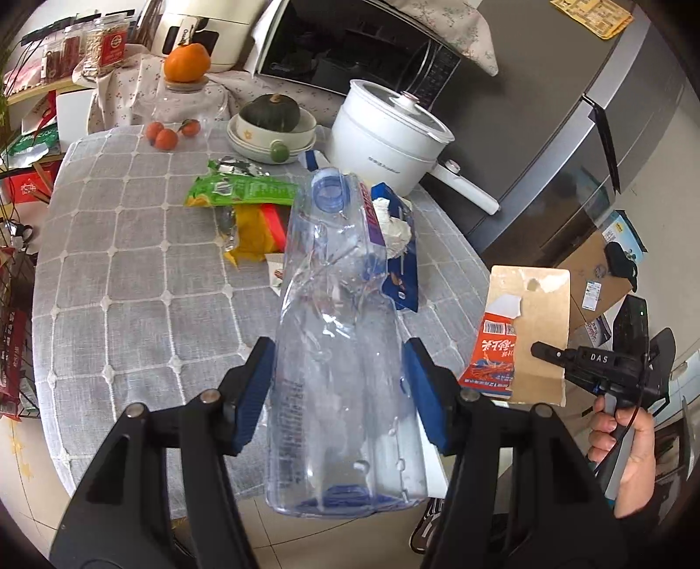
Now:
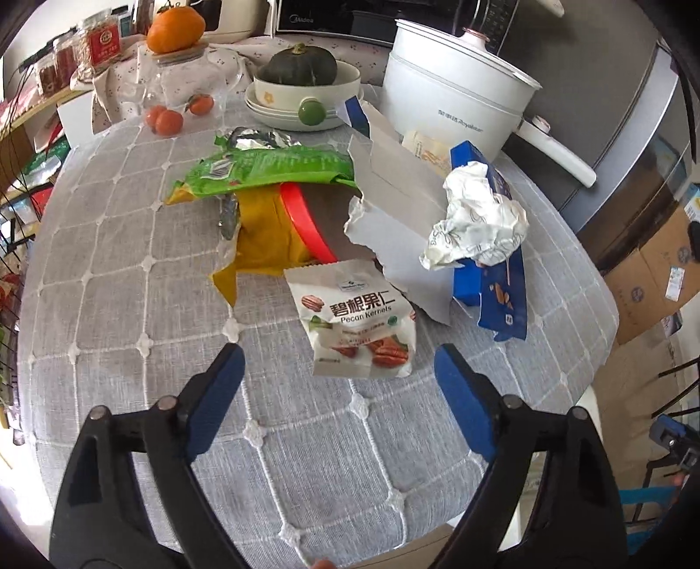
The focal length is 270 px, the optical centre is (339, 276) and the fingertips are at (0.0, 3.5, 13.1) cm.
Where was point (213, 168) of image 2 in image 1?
[217, 186]
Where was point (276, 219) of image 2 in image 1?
[257, 224]
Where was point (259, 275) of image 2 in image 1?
[244, 258]
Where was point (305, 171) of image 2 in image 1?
[279, 198]
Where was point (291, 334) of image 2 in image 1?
[264, 295]
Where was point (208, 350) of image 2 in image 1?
[213, 302]
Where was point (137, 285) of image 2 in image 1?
[157, 259]
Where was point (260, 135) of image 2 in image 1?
[240, 164]
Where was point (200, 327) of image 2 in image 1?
[206, 288]
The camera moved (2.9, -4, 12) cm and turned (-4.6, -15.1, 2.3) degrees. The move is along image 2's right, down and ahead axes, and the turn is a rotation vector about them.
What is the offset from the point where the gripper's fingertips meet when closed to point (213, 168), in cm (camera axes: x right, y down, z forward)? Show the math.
Match in image 1: (217, 186)
Lens distortion: large, but it mostly cancels out here
With the camera's turn undone = (217, 186) rotated by (4.6, 15.1, -2.3) degrees = (289, 173)
Disparity in x = 289 − 213 = 76 px
Pixels from centre = 289 − 339 = -50 px
Depth = (focal length × move right − pixels from centre × move ahead) / disparity = (270 × 2.9 − (-50) × 12) / 76 = (783 − (-600)) / 76 = 1383 / 76 = 18.2 cm
Right of the camera ≈ -9.8 cm
Down from the camera ≈ -8.4 cm
Offset = (right, down, depth) − fingertips = (-9.8, -8.4, 18.2) − (0.0, 3.5, 13.1) = (-9.8, -11.9, 5.1) cm
Is that point where the fingertips would close? no
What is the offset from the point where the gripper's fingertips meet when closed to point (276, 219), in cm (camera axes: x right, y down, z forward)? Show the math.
Match in image 1: (257, 224)
Lens distortion: small
With the camera's turn undone = (257, 224) rotated by (4.6, 15.1, -2.3) degrees = (327, 206)
Disparity in x = 327 − 276 = 51 px
Pixels from centre = 327 − 339 = -12 px
Depth = (focal length × move right − pixels from centre × move ahead) / disparity = (270 × 2.9 − (-12) × 12) / 51 = (783 − (-144)) / 51 = 927 / 51 = 18.2 cm
Right of the camera ≈ -4.4 cm
Down from the camera ≈ -4.0 cm
Offset = (right, down, depth) − fingertips = (-4.4, -4.0, 18.2) − (0.0, 3.5, 13.1) = (-4.4, -7.5, 5.1) cm
Is that point where the fingertips would close? no
